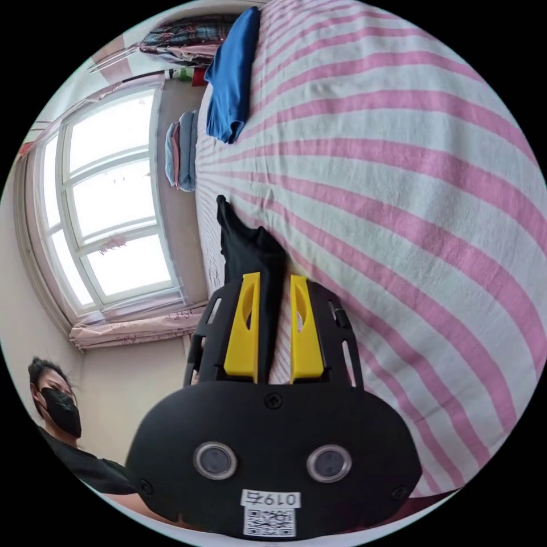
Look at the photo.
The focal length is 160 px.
**Question:** For this image, determine the depth of the point at (341, 194). Give it in centimetres.
**Answer:** 10.6

**Question:** What's the depth of the point at (203, 289) in this frame? Give it in centimetres.
**Answer:** 223.7

**Question:** The point at (359, 179) — depth? Give it in centimetres.
**Answer:** 8.8

**Question:** does the point at (409, 314) exceed 20 centimeters in distance from the camera
Write 1 for yes and 0 for no.
**Answer:** 0

